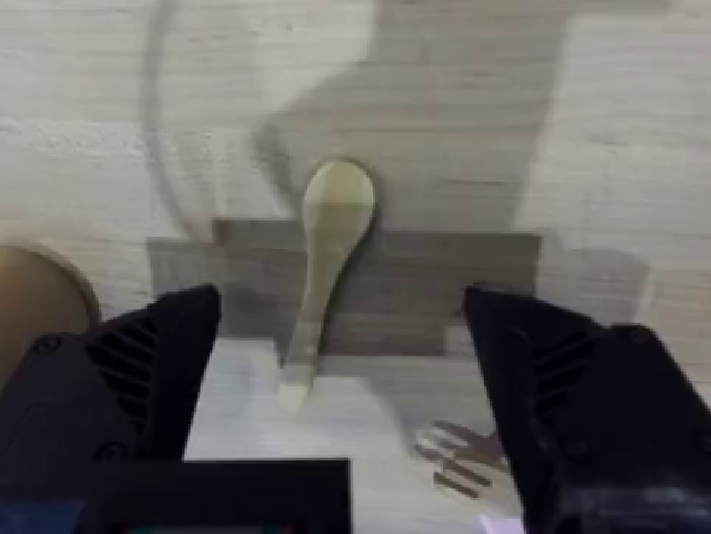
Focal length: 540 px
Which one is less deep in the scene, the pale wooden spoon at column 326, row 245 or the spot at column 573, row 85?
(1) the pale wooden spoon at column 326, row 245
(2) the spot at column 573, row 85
(2)
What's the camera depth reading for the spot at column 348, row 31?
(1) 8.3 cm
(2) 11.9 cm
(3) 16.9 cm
(3)
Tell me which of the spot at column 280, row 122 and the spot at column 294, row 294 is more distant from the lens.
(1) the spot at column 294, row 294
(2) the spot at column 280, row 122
(1)
